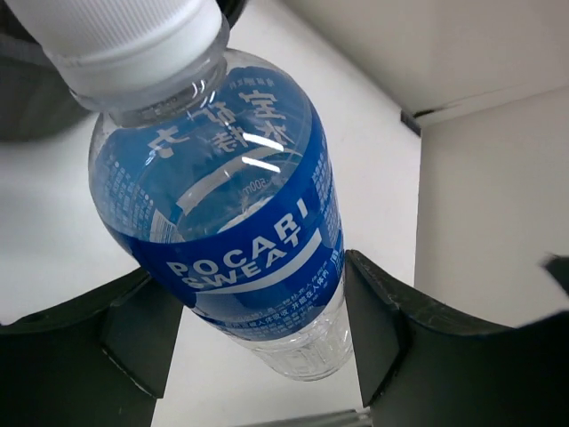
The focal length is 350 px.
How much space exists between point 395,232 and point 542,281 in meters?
0.307

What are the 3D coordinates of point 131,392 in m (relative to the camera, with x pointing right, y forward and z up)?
(-0.027, 0.064, -0.032)

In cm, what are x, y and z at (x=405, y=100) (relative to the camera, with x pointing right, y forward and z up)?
(32.9, 89.2, 30.0)

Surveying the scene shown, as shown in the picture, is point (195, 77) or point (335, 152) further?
point (335, 152)

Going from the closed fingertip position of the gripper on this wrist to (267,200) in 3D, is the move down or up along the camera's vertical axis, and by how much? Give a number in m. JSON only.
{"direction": "up", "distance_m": 0.020}

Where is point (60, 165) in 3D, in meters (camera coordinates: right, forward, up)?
(-0.235, 0.375, 0.055)

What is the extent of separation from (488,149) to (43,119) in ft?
3.003

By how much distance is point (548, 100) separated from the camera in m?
0.776

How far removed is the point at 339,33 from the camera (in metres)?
0.701

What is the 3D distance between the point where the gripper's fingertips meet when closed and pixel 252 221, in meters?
0.079

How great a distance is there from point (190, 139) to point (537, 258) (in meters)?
0.871

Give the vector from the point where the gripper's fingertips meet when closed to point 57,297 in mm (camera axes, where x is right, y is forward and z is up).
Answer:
(-228, 217, -69)

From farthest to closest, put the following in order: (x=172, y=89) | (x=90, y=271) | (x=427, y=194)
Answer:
(x=427, y=194), (x=90, y=271), (x=172, y=89)

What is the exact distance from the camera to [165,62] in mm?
64

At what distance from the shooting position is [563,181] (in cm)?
72.4

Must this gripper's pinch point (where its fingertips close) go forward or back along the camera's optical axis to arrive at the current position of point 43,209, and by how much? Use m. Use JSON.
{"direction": "forward", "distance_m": 0.213}

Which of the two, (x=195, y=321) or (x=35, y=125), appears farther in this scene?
(x=35, y=125)

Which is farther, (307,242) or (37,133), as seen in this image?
(37,133)

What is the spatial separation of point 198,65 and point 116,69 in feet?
0.050

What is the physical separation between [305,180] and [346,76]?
0.737 metres

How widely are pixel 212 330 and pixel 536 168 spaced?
769mm

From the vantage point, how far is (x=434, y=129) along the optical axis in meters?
0.977

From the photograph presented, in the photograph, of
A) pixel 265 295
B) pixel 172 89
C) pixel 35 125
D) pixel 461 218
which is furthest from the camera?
pixel 461 218

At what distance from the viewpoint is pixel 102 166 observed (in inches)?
3.01

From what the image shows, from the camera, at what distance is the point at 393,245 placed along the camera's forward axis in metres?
0.817

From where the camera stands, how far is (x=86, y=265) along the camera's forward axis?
0.386m

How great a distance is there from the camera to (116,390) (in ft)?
0.199
